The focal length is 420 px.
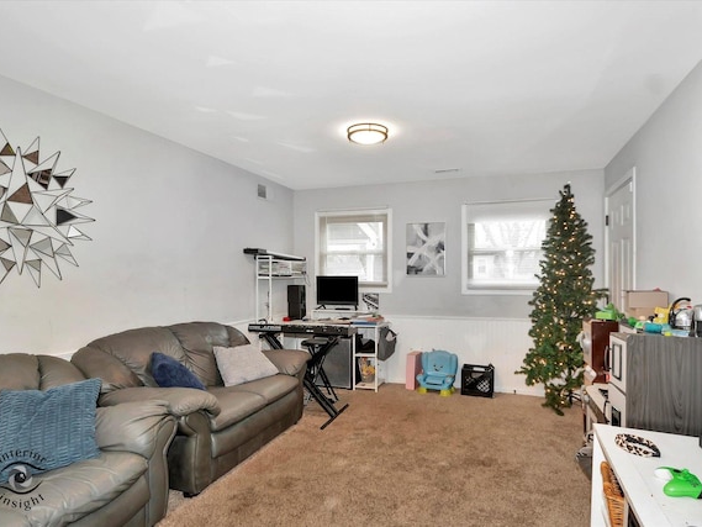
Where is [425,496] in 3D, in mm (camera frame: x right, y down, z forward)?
(463, 1451, 2598)

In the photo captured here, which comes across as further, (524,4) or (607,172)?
(607,172)

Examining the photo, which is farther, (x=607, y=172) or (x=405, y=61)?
(x=607, y=172)

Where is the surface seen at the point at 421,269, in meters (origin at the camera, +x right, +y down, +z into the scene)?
(0.91, 0.08, 5.38)

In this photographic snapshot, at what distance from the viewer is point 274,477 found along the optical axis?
287 cm

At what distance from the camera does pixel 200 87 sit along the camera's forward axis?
2.73m

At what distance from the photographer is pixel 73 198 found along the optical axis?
9.84ft

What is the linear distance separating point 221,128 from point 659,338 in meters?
3.33

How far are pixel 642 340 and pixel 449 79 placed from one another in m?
1.82

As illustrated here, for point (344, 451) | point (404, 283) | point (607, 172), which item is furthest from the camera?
point (404, 283)

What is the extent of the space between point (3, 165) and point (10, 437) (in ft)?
5.23

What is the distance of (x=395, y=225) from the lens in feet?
18.1

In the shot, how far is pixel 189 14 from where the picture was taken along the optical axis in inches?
78.3

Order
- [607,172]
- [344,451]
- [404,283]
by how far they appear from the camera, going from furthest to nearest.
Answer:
[404,283]
[607,172]
[344,451]

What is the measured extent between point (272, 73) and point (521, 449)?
3.27 metres

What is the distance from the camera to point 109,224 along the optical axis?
3249 millimetres

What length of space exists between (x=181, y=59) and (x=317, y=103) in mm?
904

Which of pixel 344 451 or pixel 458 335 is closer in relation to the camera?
pixel 344 451

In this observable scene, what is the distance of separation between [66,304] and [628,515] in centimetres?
335

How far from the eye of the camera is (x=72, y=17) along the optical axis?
2040 mm

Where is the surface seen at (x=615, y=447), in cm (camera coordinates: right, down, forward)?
(109, 75, 168)

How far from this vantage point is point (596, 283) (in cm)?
459

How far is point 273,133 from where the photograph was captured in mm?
3617
